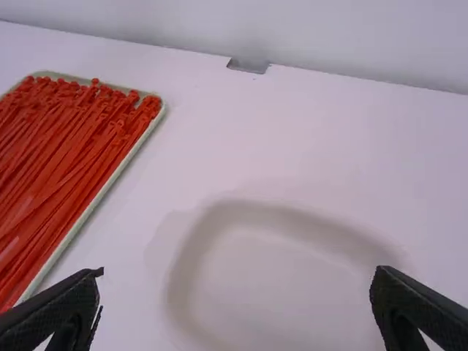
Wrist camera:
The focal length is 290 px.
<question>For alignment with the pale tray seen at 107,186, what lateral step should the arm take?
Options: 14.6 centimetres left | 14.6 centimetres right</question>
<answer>14.6 centimetres left</answer>
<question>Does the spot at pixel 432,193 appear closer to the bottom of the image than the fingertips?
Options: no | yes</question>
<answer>no</answer>
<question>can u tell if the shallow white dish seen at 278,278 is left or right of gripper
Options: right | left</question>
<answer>right</answer>
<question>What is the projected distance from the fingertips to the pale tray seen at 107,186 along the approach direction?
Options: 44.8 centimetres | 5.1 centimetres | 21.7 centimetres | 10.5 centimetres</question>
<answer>21.7 centimetres</answer>
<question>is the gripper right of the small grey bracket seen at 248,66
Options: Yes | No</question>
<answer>No</answer>
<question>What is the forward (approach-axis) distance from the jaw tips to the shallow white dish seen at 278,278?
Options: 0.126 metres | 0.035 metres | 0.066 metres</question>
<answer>0.126 metres</answer>
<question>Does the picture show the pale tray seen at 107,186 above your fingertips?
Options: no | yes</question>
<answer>yes</answer>
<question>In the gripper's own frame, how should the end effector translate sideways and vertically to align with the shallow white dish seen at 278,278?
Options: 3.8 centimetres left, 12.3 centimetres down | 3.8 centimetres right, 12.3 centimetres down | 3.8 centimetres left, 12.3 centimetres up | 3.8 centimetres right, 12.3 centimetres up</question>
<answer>3.8 centimetres right, 12.3 centimetres down</answer>
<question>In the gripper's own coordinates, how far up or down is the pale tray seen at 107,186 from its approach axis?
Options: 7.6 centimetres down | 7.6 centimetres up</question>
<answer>7.6 centimetres down</answer>
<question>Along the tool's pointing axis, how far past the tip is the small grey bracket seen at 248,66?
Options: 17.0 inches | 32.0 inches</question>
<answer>17.0 inches</answer>
